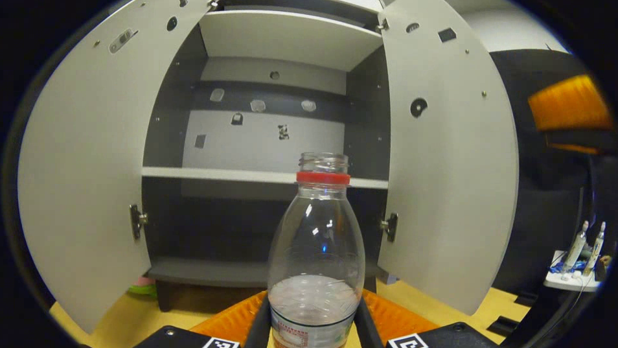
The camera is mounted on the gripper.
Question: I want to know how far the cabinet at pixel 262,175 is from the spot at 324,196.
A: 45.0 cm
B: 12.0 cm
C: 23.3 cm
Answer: C

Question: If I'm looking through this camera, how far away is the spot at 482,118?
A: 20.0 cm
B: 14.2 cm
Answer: A

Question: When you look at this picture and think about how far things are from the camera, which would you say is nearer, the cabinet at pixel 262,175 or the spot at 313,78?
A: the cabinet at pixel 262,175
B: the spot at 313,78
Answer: A

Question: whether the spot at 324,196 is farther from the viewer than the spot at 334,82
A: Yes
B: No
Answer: B

